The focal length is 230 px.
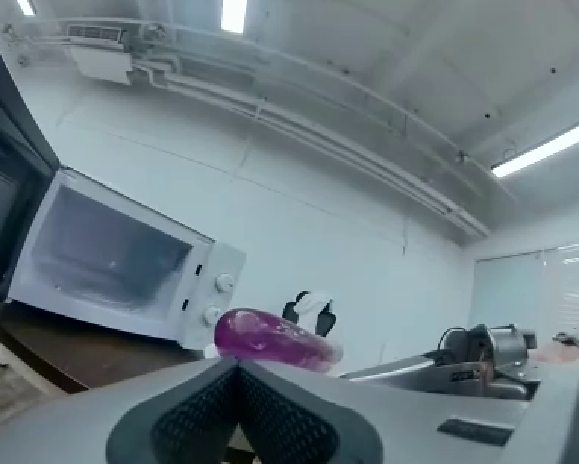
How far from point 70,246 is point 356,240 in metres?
2.820

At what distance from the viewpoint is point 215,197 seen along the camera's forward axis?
2.418m

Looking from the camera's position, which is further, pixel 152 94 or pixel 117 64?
pixel 152 94

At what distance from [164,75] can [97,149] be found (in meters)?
1.206

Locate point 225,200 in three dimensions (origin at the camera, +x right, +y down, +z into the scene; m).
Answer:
(-0.704, -0.351, 2.444)

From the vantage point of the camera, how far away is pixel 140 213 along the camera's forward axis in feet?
1.138

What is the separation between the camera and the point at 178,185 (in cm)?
231.0

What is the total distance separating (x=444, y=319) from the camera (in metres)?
3.120

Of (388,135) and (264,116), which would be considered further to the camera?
(388,135)

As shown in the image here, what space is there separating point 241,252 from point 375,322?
2725mm

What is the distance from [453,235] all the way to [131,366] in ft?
14.574

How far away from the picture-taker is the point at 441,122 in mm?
2877

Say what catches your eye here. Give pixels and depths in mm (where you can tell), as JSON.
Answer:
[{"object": "microwave", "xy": [122, 263], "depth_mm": 509}, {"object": "eggplant", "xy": [270, 335]}]

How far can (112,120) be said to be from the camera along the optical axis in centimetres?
220.2

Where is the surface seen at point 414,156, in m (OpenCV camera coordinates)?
(1.833, -1.076, 3.160)

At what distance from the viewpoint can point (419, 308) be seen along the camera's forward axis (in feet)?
9.781

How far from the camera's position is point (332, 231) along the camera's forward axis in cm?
278.4
